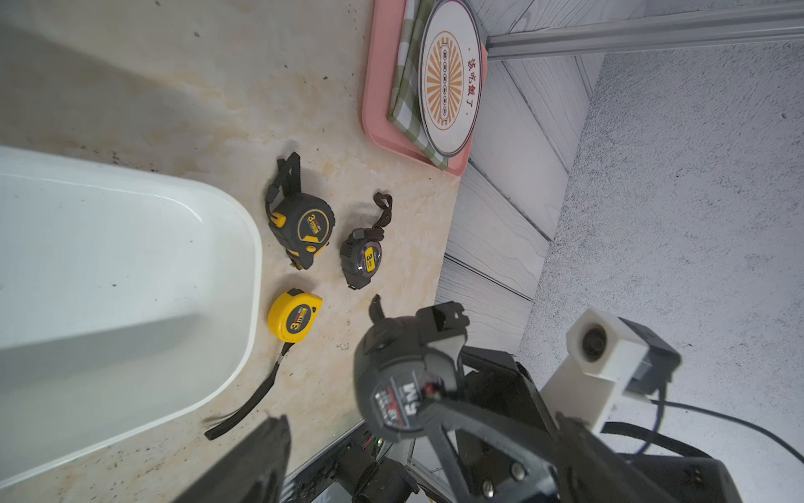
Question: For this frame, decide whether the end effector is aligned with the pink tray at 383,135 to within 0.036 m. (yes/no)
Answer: no

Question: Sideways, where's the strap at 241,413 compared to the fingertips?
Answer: 0.200 m to the left

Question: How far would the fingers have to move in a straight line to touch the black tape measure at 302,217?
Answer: 0.246 m

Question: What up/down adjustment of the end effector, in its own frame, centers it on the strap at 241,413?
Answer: 0.203 m down

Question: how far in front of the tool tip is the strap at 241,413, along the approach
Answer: 0.159 m

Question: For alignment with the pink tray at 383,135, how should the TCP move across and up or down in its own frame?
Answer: 0.037 m to the left and 0.065 m up

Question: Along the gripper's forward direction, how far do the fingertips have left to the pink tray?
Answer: 0.351 m

